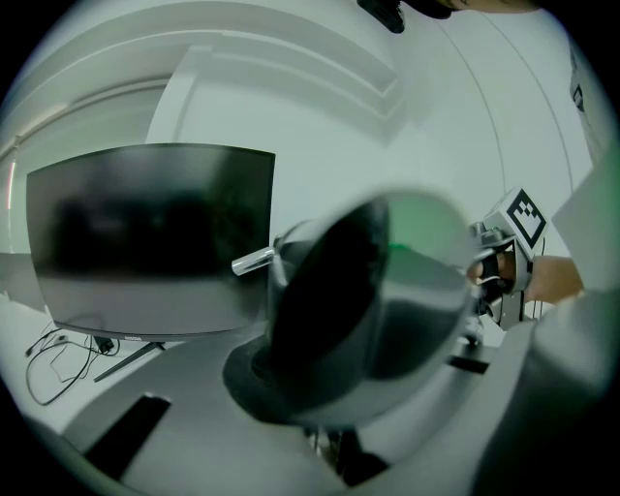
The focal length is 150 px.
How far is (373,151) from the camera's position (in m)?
0.607

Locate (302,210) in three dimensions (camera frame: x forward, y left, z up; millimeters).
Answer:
(494, 29, 125)

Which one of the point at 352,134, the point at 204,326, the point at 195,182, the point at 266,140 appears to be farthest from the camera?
the point at 352,134

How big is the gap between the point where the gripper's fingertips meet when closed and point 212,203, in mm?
217

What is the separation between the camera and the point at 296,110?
1.352 ft

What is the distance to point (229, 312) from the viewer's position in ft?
0.809

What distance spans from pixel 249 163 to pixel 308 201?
0.305m

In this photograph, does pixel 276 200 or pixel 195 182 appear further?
pixel 276 200

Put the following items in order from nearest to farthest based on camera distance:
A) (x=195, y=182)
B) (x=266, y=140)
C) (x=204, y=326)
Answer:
(x=195, y=182)
(x=204, y=326)
(x=266, y=140)

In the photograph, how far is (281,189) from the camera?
447 millimetres

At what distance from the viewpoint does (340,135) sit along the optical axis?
51.1 centimetres

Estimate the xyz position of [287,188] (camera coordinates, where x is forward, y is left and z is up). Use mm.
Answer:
(455, 78, 192)

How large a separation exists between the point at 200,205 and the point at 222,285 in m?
0.138

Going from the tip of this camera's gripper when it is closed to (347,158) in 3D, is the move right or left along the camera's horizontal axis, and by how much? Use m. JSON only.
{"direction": "right", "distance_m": 0.141}

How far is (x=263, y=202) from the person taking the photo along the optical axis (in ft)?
0.776

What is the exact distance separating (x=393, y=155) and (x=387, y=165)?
0.198 feet

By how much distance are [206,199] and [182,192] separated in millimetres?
39

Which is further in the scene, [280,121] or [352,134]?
[352,134]

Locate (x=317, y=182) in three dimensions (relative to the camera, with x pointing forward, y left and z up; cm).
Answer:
(50.2, -2.2, 23.3)

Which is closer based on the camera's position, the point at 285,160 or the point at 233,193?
the point at 233,193

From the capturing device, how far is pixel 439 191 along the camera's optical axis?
500mm

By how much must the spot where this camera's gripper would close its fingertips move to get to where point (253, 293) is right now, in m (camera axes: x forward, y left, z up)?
(0.155, 0.120, -0.036)

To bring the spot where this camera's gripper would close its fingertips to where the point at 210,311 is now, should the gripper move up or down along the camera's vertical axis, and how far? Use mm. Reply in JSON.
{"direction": "down", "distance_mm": 67}

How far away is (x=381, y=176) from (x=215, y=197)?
73.4 centimetres

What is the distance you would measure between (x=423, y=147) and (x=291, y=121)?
0.615 meters

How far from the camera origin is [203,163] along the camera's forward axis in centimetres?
17.2

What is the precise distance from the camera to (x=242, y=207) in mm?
221
